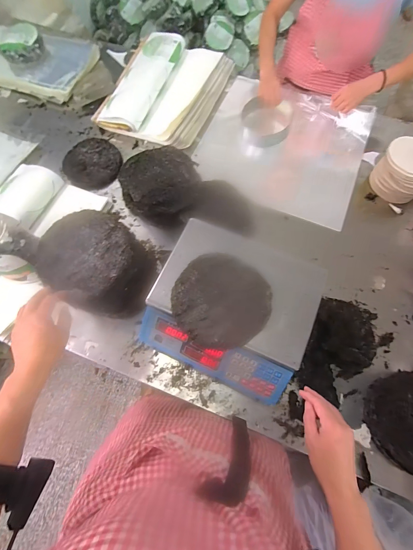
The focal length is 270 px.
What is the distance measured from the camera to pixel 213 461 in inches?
15.20

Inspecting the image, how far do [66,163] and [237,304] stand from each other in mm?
794

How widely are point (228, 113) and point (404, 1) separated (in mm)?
582

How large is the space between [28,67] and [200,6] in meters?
1.101

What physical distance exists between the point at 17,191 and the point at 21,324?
64.0cm

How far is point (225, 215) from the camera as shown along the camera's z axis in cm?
80.9

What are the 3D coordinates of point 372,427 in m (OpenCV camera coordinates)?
(0.380, 0.349, 0.621)

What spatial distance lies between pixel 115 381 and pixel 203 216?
93.1 centimetres

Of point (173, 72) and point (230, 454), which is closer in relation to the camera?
point (230, 454)

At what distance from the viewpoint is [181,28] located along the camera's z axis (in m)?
1.602

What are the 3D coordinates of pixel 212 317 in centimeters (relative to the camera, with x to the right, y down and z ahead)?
(1.2, 8.6, 54.5)

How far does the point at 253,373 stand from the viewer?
1.857 ft

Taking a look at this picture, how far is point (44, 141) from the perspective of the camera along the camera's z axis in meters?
0.970

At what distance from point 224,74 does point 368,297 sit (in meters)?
0.975

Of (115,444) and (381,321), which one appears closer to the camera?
(115,444)

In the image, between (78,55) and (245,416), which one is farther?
(78,55)

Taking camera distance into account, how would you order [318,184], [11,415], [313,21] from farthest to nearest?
[318,184]
[313,21]
[11,415]

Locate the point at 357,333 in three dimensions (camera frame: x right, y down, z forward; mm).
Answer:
(399, 155, 720)

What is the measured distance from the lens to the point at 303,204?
124.0 centimetres

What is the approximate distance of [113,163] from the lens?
0.925 meters

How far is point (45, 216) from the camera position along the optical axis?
85.1cm

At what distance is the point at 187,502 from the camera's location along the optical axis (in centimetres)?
25.3

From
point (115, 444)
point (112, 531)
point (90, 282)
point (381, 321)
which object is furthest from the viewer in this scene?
point (381, 321)
